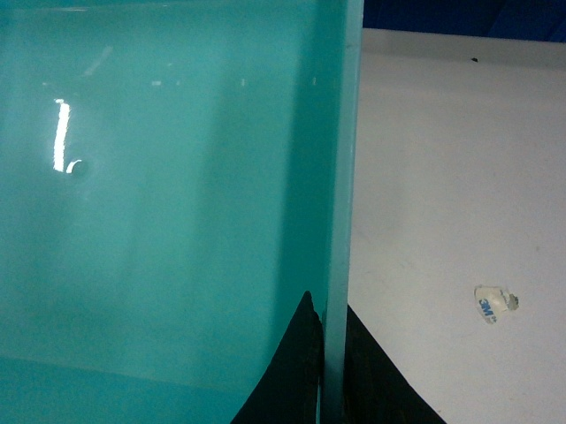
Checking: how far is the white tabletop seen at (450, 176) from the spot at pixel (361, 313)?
142 mm
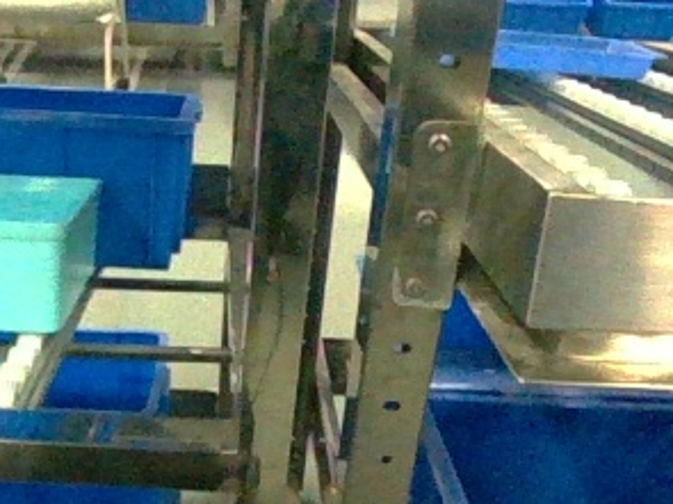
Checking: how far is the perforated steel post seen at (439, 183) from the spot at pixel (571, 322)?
145 mm
